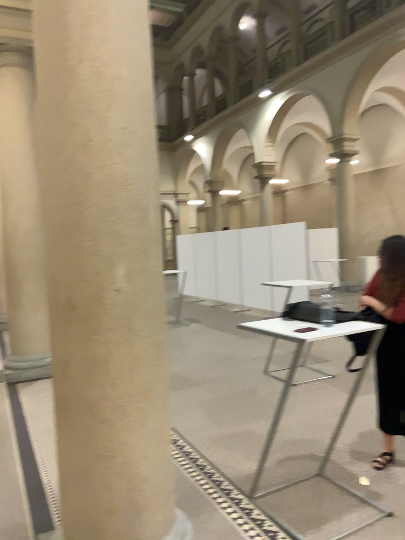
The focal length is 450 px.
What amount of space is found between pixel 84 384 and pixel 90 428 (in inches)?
7.6

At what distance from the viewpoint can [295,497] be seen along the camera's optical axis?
2732 mm

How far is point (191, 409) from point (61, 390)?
2614 millimetres

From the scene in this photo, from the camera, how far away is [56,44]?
186 centimetres

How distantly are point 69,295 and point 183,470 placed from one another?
1.79 meters

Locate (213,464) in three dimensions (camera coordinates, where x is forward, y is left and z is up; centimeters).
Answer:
(320, -8, -142)

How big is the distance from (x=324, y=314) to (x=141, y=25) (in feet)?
6.17

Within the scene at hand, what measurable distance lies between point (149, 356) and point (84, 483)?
1.98ft

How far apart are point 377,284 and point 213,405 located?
2129 millimetres

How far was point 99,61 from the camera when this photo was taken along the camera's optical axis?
1.84 metres

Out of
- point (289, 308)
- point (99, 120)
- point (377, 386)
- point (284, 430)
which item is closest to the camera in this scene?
point (99, 120)

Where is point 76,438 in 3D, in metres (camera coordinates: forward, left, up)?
(1.89, 0.53, -0.73)

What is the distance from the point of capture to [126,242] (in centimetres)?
187

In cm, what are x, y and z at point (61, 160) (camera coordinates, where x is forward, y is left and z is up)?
(186, 58, 43)

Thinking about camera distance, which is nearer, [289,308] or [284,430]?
[289,308]

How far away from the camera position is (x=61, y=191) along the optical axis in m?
1.87

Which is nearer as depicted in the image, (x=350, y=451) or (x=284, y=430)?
(x=350, y=451)

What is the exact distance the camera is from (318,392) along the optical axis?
15.2 feet

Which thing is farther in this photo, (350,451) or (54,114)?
(350,451)

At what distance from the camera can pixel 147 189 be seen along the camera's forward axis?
1.85m

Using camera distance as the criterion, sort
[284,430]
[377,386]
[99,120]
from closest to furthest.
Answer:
1. [99,120]
2. [377,386]
3. [284,430]

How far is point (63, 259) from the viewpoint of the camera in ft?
6.18

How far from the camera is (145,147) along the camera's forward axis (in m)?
1.84
